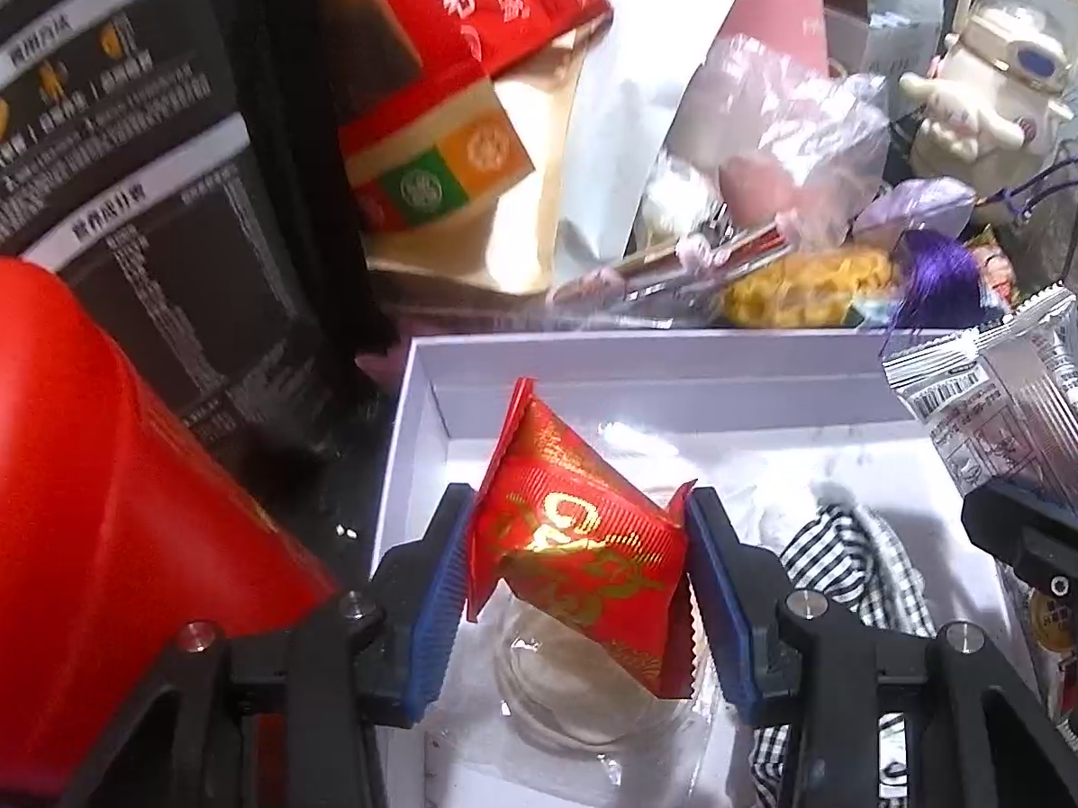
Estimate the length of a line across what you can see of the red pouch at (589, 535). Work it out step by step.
True span ≈ 4.5 cm
Edge pixels: (480, 491), (687, 576)
Span in pixels = √((687 − 480)² + (576 − 491)²) = 224 px
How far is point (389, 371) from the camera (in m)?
0.20
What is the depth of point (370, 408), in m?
0.20
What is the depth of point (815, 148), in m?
0.14
